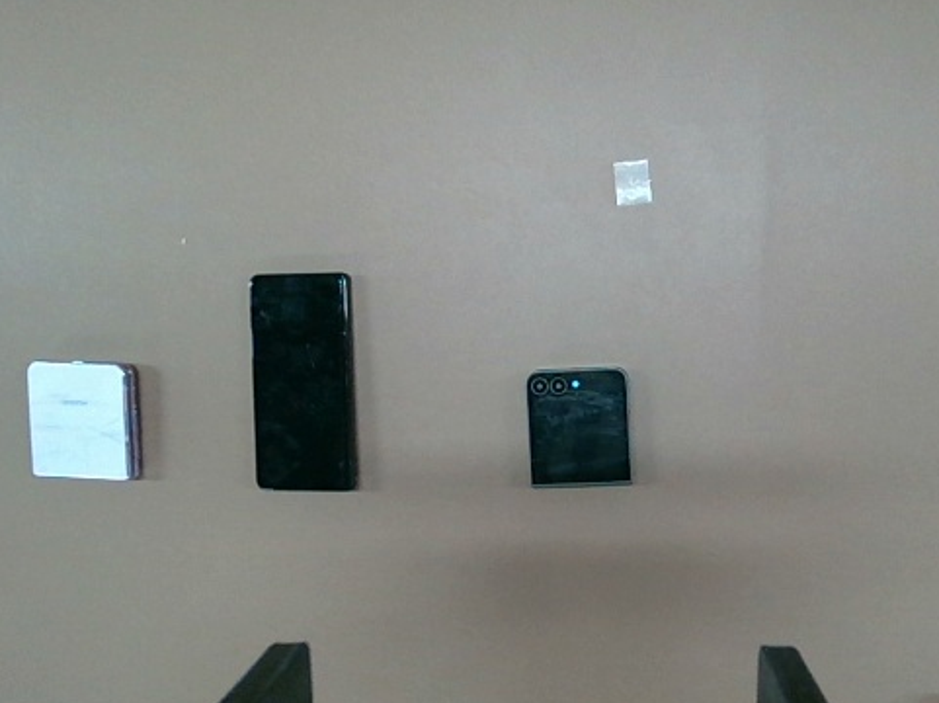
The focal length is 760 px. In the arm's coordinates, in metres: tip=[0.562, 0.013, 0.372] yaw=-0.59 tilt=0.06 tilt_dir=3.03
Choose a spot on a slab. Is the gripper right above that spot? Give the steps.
Slab: at (305, 381)
Spot straight below the gripper: (599, 402)
Error right in the image ≈ -0.213 m
Error up in the image ≈ 0.018 m
Image right, in the arm's axes = (cos(yaw), sin(yaw)) = (cos(-0.59), sin(-0.59)) = (0.831, -0.556)
Image up, in the arm's axes = (-sin(yaw), cos(yaw)) = (0.556, 0.831)
Move = error right × image right + error up × image up = -0.213 × (0.831, -0.556) + 0.018 × (0.556, 0.831) = (-0.167, 0.133) m
Goal = tip + move = (0.562, 0.013) + (-0.167, 0.133) = (0.395, 0.146) m
Distance to move = √((-0.167)² + 0.133²) = 0.213 m
Lined up (within 0.02 m)? 0.213 ≥ 0.02, so no
